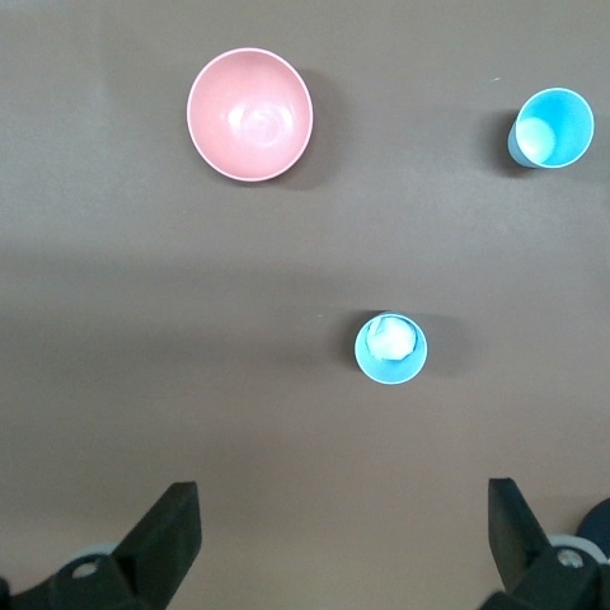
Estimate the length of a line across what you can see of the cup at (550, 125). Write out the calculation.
Physical span ≈ 8.1 cm
Endpoints: (550, 89), (550, 167)
Span in the image = 167 - 89 = 78 px
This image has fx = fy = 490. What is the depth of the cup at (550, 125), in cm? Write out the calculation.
Distance from the camera = focal length * physical span / span in the image = 490 * 8.1 / 78 = 50.9 cm
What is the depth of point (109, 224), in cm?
59.6
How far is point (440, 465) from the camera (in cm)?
63.2
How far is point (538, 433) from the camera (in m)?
0.621
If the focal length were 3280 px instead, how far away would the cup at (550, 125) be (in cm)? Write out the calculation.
Distance from the camera = focal length * physical span / span in the image = 3280 * 8.1 / 78 = 340.6 cm
